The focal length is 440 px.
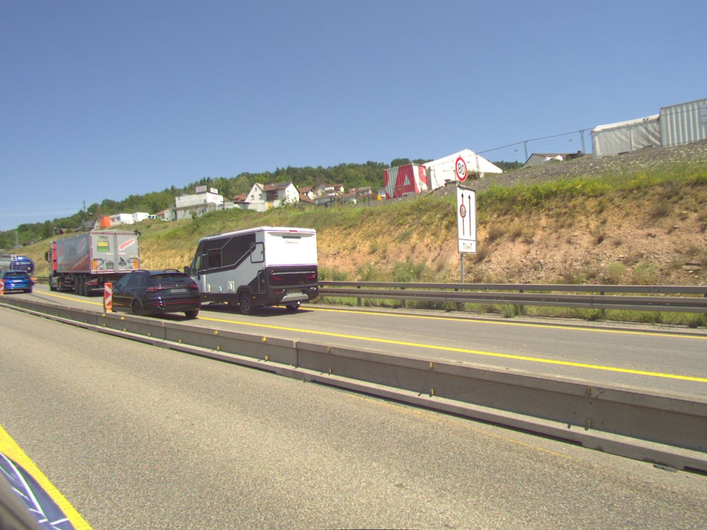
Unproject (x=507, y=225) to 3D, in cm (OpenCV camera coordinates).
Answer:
(679, -170, 1916)

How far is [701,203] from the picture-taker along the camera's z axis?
14622 millimetres

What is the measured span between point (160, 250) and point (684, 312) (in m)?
53.0

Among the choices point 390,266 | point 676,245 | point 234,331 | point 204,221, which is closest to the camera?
point 234,331

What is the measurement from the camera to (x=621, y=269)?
13658 millimetres

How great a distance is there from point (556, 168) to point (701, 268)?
621 inches

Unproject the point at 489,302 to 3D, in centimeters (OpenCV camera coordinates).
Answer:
(372, 99, 1190)

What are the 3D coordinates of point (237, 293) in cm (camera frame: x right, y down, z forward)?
(-377, 91, 1463)

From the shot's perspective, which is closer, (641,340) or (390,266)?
(641,340)

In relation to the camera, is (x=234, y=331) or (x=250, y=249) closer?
(x=234, y=331)

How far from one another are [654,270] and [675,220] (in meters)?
3.13

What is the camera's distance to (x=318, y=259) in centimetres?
1418

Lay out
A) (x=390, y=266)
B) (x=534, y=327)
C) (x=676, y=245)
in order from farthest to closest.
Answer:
(x=390, y=266), (x=676, y=245), (x=534, y=327)

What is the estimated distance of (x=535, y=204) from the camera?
1929 centimetres

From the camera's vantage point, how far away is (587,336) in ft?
28.0

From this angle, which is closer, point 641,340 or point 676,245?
point 641,340

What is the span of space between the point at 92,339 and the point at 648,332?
11.9 metres

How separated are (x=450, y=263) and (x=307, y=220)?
647 inches

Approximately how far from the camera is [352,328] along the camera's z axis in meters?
10.6

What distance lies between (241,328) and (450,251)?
1133 cm

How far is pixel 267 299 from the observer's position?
43.8 ft

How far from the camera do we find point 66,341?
999 cm

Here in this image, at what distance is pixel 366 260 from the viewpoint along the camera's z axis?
23.0 meters
